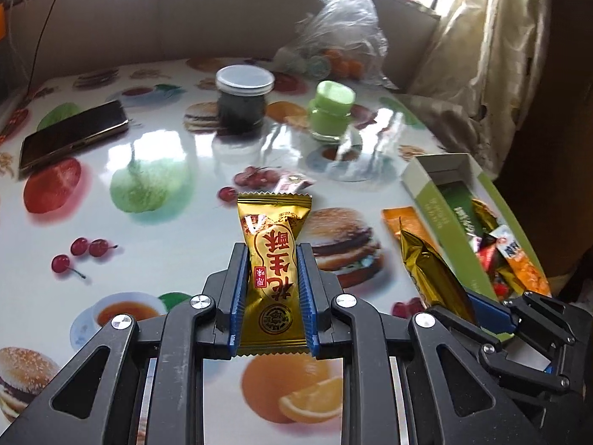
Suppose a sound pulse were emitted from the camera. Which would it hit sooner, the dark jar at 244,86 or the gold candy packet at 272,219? The gold candy packet
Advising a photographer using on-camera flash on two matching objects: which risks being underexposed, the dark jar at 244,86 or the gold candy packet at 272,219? The dark jar
